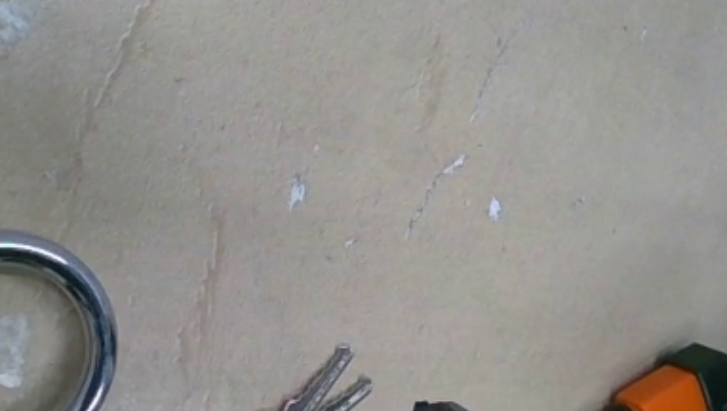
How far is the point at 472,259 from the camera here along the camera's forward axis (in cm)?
25.7

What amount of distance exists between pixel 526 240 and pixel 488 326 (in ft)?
0.097

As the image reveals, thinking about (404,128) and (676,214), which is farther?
(676,214)

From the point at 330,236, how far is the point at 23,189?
3.29 inches

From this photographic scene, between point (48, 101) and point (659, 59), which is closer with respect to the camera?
point (48, 101)

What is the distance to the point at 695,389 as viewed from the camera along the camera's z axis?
0.986 ft

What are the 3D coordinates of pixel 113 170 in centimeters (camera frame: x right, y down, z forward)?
(-5.8, -0.8, 18.6)

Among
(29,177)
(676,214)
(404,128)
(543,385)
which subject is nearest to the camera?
(29,177)

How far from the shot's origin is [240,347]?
0.695ft

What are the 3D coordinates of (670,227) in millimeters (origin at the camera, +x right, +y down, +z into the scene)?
(108, 9, 311)

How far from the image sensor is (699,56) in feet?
1.005

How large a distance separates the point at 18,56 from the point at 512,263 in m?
0.163

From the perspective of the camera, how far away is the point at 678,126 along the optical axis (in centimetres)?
30.6

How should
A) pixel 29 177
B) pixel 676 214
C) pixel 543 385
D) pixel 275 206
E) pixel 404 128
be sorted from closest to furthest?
pixel 29 177 → pixel 275 206 → pixel 404 128 → pixel 543 385 → pixel 676 214

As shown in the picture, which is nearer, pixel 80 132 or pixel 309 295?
pixel 80 132

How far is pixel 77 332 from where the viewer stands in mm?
185

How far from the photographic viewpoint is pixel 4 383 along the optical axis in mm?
175

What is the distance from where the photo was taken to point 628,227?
11.70 inches

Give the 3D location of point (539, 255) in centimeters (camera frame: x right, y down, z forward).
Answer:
(5.5, 1.7, 27.4)

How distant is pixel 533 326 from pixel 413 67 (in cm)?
9.8

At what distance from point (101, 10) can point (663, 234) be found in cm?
21.5

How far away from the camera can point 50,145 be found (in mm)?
177

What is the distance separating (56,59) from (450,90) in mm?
113
